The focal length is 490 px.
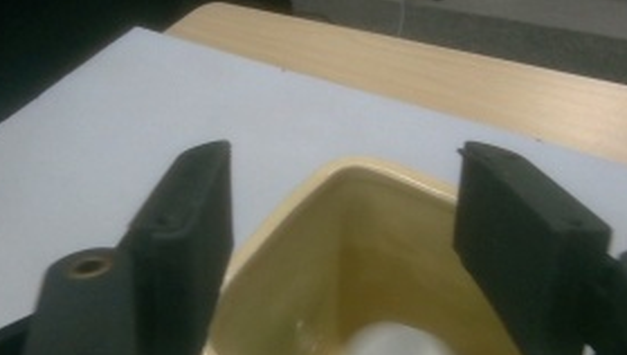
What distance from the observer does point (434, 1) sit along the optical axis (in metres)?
1.725

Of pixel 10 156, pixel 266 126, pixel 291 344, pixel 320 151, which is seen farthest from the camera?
pixel 10 156

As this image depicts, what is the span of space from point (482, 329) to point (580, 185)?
0.453 ft

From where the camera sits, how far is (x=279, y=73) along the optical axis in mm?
397

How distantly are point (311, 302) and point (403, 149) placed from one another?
0.156 metres

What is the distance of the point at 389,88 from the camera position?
39.2 cm

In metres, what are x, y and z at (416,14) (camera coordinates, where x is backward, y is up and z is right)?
(-1.685, 0.571, 0.362)

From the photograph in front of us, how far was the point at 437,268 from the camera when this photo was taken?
0.175 m

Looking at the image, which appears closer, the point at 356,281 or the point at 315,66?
the point at 356,281

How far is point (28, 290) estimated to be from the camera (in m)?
0.291

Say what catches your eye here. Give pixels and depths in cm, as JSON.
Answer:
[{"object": "cup", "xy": [365, 212], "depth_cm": 17.4}]

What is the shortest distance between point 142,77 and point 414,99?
0.777 ft

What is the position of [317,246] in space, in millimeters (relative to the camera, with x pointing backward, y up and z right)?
(-172, -24, 1)

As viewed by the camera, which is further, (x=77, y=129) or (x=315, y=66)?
(x=315, y=66)

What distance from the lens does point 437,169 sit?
0.984 ft

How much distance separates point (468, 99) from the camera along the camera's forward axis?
36.8 centimetres

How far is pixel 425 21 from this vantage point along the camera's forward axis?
164.9cm

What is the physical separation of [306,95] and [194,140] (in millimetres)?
91
